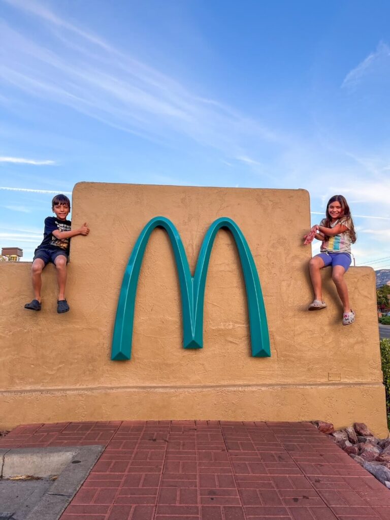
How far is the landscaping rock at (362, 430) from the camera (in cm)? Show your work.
Edges: (353, 423), (373, 435)
Actual span ≈ 26.8 cm
Span in pixels = √((373 − 353)² + (435 − 423)²) = 23 px
Focal length ≈ 380 px
Depth = focal length × actual span / span in pixels = 380 × 26.8 / 23 = 442.8 cm
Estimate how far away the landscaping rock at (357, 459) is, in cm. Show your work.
Edges: (350, 454), (363, 465)
Actual span ≈ 16.6 cm
Span in pixels = √((363 − 350)² + (465 − 454)²) = 17 px
Depth = focal length × actual span / span in pixels = 380 × 16.6 / 17 = 371.1 cm
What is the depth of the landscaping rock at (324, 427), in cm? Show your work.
Edges: (311, 423), (334, 430)
Actual span ≈ 28.1 cm
Span in pixels = √((334 − 311)² + (430 − 423)²) = 24 px
Depth = focal length × actual span / span in pixels = 380 × 28.1 / 24 = 444.9 cm
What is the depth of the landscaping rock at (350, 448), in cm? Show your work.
Edges: (340, 441), (357, 454)
Actual span ≈ 22.0 cm
Span in pixels = √((357 − 340)² + (454 − 441)²) = 21 px
Depth = focal length × actual span / span in pixels = 380 × 22.0 / 21 = 398.1 cm
